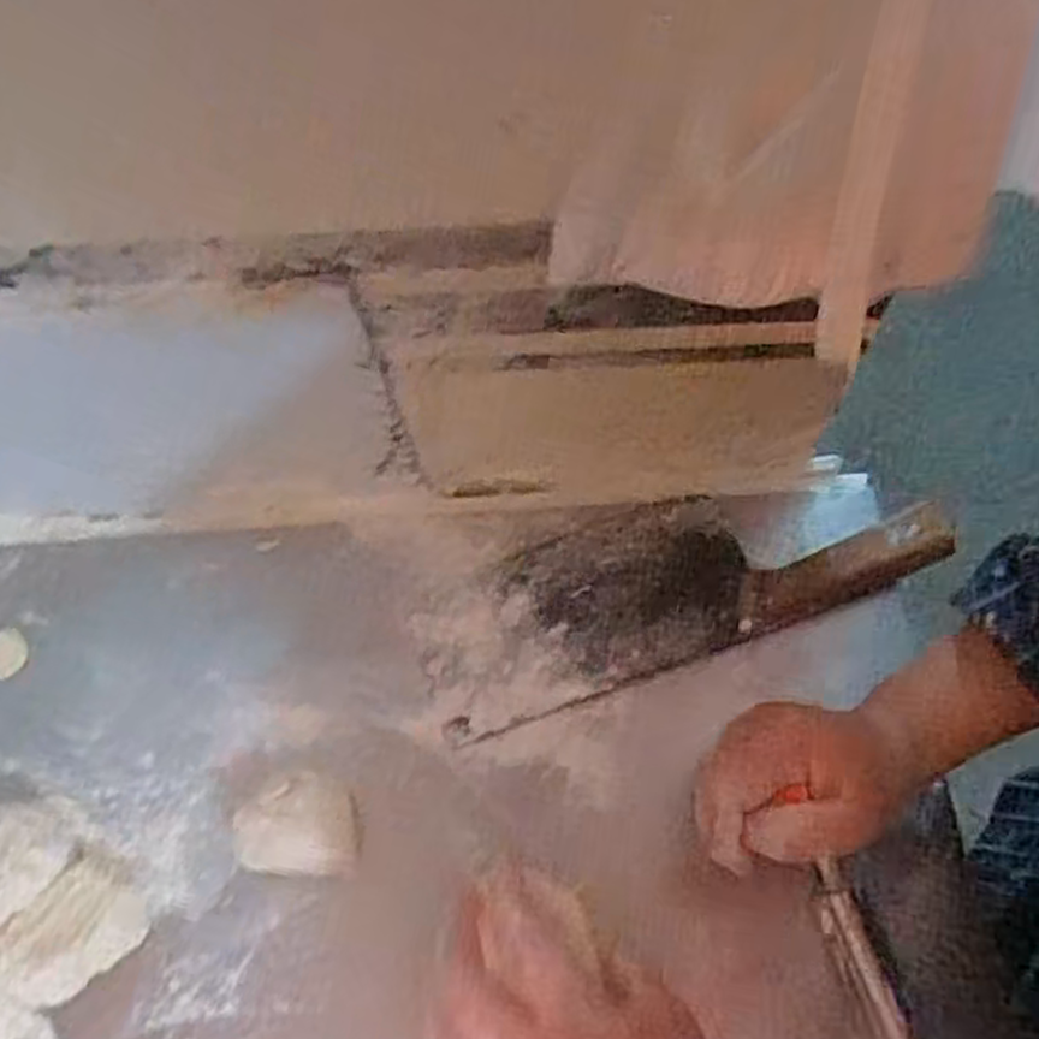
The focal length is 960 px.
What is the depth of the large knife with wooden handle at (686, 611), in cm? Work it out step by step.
Opposite edges: (433, 696), (945, 509)
Actual size ~ 30.4 cm
Size in pixels = sqrt((945 - 433)**2 + (696 - 509)**2) = 545 px
Distance from the camera = focal length * actual size / size in pixels = 960 * 30.4 / 545 = 53.5 cm
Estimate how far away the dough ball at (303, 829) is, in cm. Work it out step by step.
Opposite edges: (231, 822), (360, 823)
Actual size ~ 6.4 cm
Size in pixels = sqrt((360 - 231)**2 + (823 - 822)**2) = 129 px
Distance from the camera = focal length * actual size / size in pixels = 960 * 6.4 / 129 = 47.6 cm
